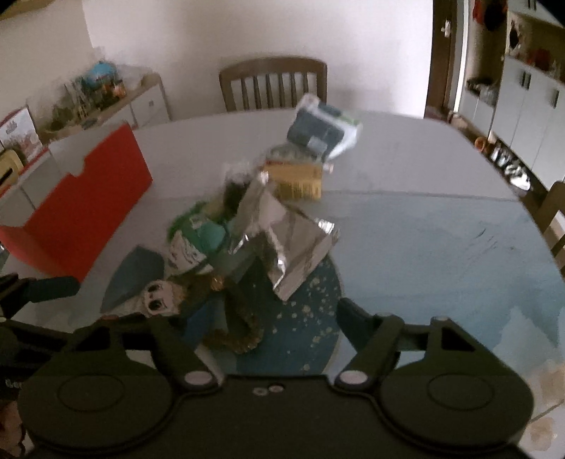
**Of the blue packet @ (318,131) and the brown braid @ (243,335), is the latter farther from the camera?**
no

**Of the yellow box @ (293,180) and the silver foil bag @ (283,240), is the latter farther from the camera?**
no

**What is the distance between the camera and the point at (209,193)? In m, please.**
0.329 meters

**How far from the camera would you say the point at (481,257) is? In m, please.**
0.219 meters

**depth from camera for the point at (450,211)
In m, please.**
0.268 meters

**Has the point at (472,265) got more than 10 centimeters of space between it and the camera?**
yes

